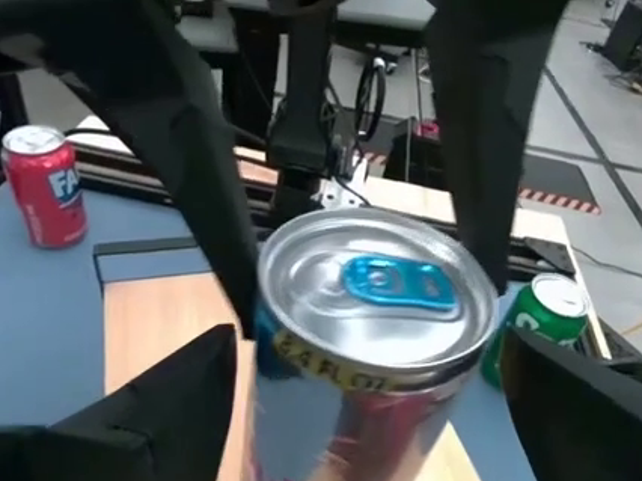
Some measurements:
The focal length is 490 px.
vertical fingertip jog to the can near 377,309 in wrist frame: 11 millimeters up
